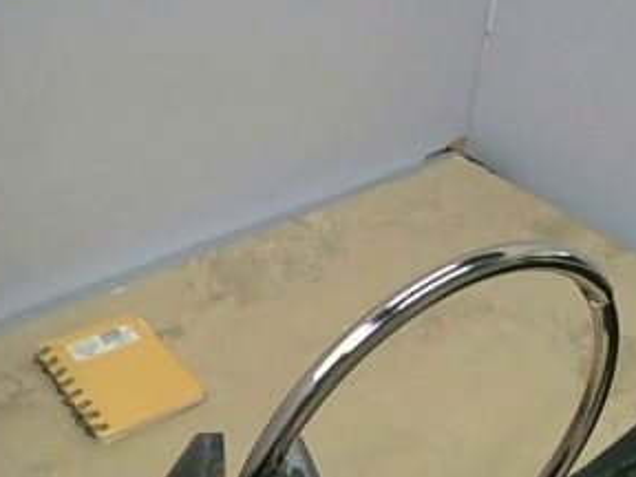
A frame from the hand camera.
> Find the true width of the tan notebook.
83 millimetres
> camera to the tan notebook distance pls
599 millimetres
